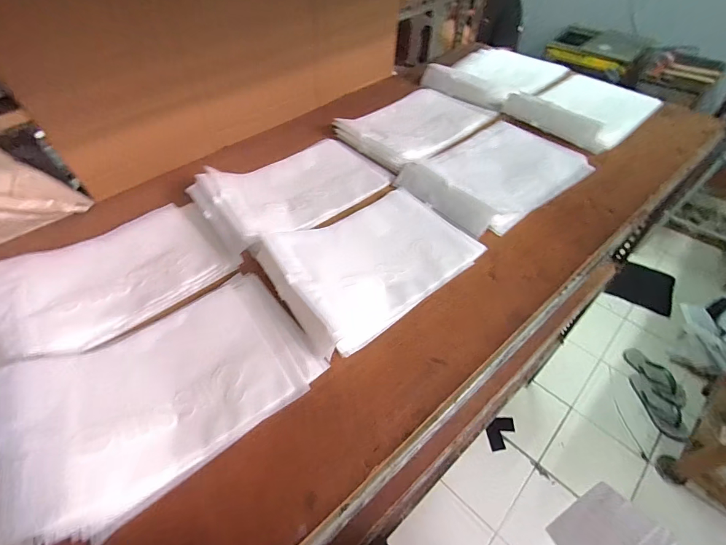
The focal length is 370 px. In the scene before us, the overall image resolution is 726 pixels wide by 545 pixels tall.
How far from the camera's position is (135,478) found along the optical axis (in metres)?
0.324

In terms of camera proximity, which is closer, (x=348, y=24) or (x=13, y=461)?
(x=13, y=461)

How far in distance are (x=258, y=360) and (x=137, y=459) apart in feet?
0.448

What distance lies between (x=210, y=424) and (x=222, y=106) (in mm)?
540

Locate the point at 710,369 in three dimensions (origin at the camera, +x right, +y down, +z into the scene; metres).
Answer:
(1.507, 0.422, 1.586)

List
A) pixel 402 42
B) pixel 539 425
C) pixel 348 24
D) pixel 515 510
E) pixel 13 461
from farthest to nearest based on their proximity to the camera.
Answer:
1. pixel 539 425
2. pixel 515 510
3. pixel 402 42
4. pixel 348 24
5. pixel 13 461

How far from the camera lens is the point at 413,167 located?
0.584 m

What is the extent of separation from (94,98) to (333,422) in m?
0.577

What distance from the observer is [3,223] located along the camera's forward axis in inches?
20.81

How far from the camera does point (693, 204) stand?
2.122 metres

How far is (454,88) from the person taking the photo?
775 millimetres

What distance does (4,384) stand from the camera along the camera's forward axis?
34.7 cm

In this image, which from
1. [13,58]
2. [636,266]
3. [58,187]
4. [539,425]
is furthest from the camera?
[636,266]

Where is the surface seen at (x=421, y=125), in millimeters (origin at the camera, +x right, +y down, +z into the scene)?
(113, -287, 713)

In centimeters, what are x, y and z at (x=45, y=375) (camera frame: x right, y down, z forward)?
(-31.7, 10.3, 36.6)

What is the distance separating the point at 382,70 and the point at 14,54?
641 mm

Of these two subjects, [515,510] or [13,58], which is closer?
[13,58]

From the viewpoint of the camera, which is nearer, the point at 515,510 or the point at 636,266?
the point at 515,510

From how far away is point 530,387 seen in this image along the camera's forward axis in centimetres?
160.8

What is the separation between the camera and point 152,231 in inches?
21.15

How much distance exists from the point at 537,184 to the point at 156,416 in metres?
0.597

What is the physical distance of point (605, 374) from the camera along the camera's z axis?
5.444 feet

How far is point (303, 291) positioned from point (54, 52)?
478 millimetres
